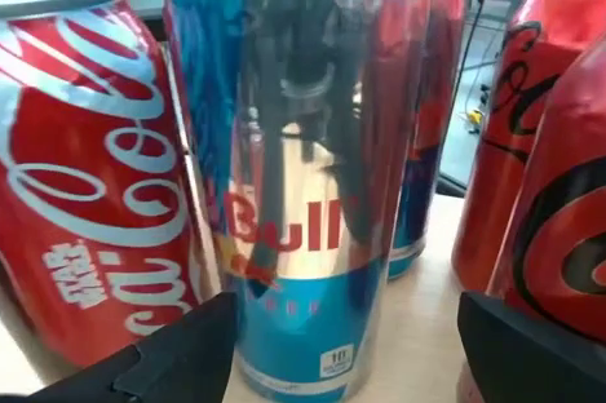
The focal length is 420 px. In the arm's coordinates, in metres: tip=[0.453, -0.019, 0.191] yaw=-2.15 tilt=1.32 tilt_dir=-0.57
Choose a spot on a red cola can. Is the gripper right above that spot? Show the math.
Red cola can: at (47, 168)
Where the gripper would land: (356, 306)
Gap right in the image ≈ -0.067 m
Gap up in the image ≈ 0.003 m
Image right, in the arm's axes = (cos(yaw), sin(yaw)) = (cos(-2.15), sin(-2.15)) = (-0.547, -0.837)
Image up, in the arm's axes = (-sin(yaw), cos(yaw)) = (0.837, -0.547)
Move = gap right × image right + gap up × image up = -0.067 × (-0.547, -0.837) + 0.003 × (0.837, -0.547) = (0.039, 0.054) m
New position = tip + move = (0.453, -0.019) + (0.039, 0.054) = (0.492, 0.035) m
Length of the move = √(0.039² + 0.054²) = 0.067 m
Lined up (within 0.02 m)? 0.067 ≥ 0.02, so no
